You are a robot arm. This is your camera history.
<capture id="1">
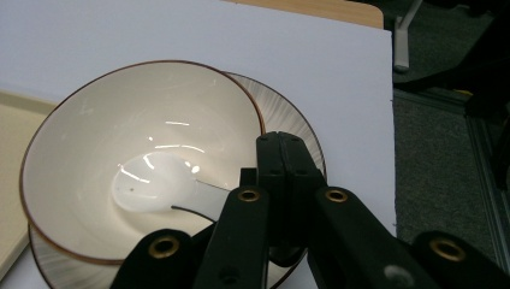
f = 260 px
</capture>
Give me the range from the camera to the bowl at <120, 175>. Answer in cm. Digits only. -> 16.8
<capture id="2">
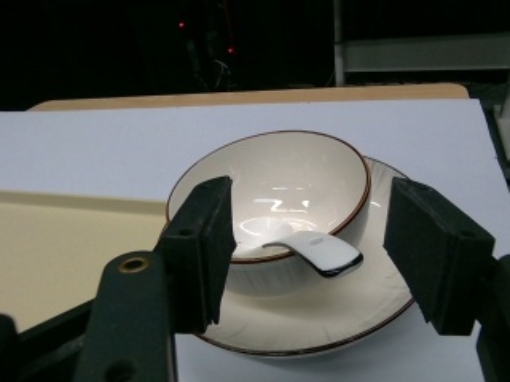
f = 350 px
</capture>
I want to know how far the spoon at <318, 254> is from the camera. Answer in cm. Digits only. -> 12.7
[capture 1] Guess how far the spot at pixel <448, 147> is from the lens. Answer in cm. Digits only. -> 102.3
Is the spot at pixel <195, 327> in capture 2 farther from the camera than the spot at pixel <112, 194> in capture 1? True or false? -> False
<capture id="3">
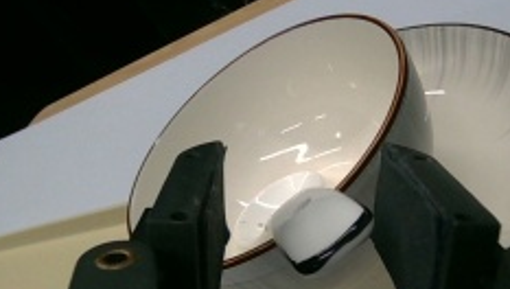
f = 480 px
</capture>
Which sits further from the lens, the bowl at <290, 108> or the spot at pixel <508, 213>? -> bowl at <290, 108>
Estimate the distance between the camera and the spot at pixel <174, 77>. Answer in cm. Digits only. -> 47.1
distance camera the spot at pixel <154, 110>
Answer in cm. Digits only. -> 44.2
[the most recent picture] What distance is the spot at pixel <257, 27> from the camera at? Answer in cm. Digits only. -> 43.6
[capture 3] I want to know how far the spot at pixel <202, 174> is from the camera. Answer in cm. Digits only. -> 9.1
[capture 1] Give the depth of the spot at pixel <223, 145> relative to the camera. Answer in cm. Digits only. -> 17.3
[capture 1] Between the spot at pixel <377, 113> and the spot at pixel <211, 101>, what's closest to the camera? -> spot at pixel <211, 101>
